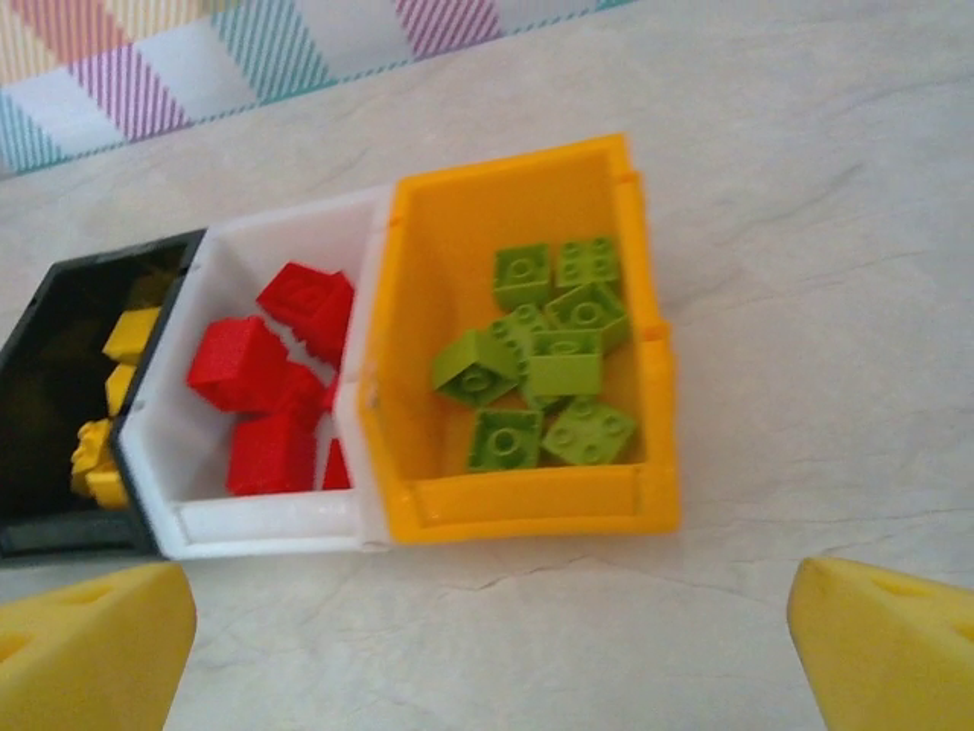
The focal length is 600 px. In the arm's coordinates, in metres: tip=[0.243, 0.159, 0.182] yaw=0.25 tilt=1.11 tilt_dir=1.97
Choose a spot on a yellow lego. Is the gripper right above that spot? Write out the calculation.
Yellow lego: pixel (127, 341)
Spot straight below the gripper: (618, 712)
Gap right in the picture ≈ -0.281 m
Gap up in the picture ≈ 0.215 m
Picture right, in the arm's axes = (cos(yaw), sin(yaw)) = (cos(0.25), sin(0.25)) = (0.969, 0.247)
Picture up, in the arm's axes = (-sin(yaw), cos(yaw)) = (-0.247, 0.969)
Move = gap right × picture right + gap up × picture up = -0.281 × (0.969, 0.247) + 0.215 × (-0.247, 0.969) = (-0.325, 0.139) m
Target = tip + move = (0.243, 0.159) + (-0.325, 0.139) = (-0.082, 0.298) m
Distance to move = √((-0.325)² + 0.139²) = 0.353 m
Lined up (within 0.02 m)? 0.353 ≥ 0.02, so no
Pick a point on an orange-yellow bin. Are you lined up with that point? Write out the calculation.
Orange-yellow bin: pixel (576, 191)
Spot straight below the gripper: (618, 712)
Gap right in the picture ≈ 0.018 m (measured parallel to the ground, though from here the point appears left of the landing spot)
Gap up in the picture ≈ 0.224 m
Picture right, in the arm's axes = (cos(yaw), sin(yaw)) = (cos(0.25), sin(0.25)) = (0.969, 0.247)
Picture up, in the arm's axes = (-sin(yaw), cos(yaw)) = (-0.247, 0.969)
Move = gap right × picture right + gap up × picture up = 0.018 × (0.969, 0.247) + 0.224 × (-0.247, 0.969) = (-0.038, 0.222) m
Target = tip + move = (0.243, 0.159) + (-0.038, 0.222) = (0.205, 0.381) m
Distance to move = √((-0.038)² + 0.222²) = 0.225 m
Lined up (within 0.02 m)? 0.225 ≥ 0.02, so no
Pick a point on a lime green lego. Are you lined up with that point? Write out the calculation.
Lime green lego: pixel (475, 369)
Spot straight below the gripper: (618, 712)
Gap right in the picture ≈ -0.044 m
Gap up in the picture ≈ 0.143 m
Picture right, in the arm's axes = (cos(yaw), sin(yaw)) = (cos(0.25), sin(0.25)) = (0.969, 0.247)
Picture up, in the arm's axes = (-sin(yaw), cos(yaw)) = (-0.247, 0.969)
Move = gap right × picture right + gap up × picture up = -0.044 × (0.969, 0.247) + 0.143 × (-0.247, 0.969) = (-0.078, 0.128) m
Target = tip + move = (0.243, 0.159) + (-0.078, 0.128) = (0.165, 0.287) m
Distance to move = √((-0.078)² + 0.128²) = 0.150 m
Lined up (within 0.02 m)? 0.150 ≥ 0.02, so no
